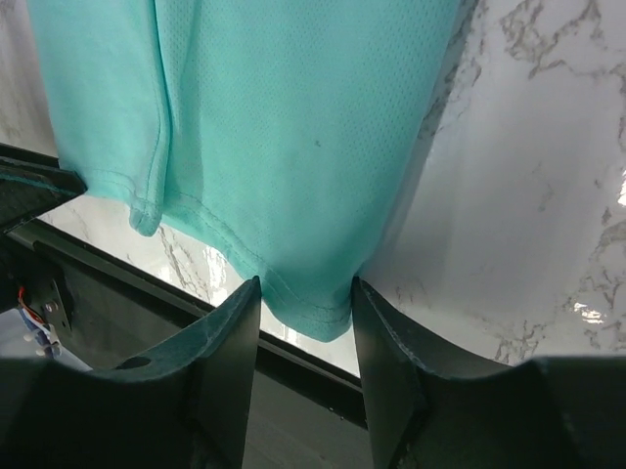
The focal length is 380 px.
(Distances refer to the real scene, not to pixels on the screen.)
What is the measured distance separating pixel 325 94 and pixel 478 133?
0.154ft

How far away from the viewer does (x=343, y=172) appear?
12.4 cm

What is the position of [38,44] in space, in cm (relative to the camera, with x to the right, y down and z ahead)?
(-14.0, -9.8, 19.5)

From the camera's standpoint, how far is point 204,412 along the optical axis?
2.73 inches

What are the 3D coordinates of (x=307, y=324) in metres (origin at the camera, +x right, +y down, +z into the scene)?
(-0.001, 0.035, 0.149)

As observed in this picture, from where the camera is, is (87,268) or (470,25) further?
(87,268)

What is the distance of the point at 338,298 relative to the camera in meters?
0.14

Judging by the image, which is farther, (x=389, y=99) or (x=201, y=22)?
(x=201, y=22)

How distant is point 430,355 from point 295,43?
100mm

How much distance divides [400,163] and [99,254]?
0.810 feet

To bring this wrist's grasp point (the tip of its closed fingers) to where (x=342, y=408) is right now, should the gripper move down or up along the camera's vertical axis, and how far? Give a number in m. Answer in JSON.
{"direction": "down", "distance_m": 0.063}

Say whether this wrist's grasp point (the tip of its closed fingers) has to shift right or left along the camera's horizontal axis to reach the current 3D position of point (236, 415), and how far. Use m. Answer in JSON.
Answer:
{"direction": "left", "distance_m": 0.017}

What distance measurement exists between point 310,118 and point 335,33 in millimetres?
26

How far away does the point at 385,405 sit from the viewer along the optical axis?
0.08 m

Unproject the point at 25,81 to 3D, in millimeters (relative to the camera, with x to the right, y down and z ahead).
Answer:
(-185, -100, 245)

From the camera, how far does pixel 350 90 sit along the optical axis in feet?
0.37

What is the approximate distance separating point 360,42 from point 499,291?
0.09 meters

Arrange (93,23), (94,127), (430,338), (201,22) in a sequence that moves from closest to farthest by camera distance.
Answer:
(430,338) → (201,22) → (93,23) → (94,127)

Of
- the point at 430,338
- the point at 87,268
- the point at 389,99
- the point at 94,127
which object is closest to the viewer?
the point at 430,338

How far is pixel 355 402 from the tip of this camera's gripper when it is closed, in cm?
6.9

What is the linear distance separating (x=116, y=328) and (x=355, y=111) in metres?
0.27

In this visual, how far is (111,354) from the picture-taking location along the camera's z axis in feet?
1.05

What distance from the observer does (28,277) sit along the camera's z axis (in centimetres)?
35.1

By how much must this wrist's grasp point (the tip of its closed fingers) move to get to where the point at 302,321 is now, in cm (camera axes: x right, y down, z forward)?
(-0.1, 1.3, 0.1)

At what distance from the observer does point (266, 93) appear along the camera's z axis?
5.24 inches

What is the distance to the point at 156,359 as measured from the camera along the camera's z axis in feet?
0.25

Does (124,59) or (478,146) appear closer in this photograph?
(478,146)
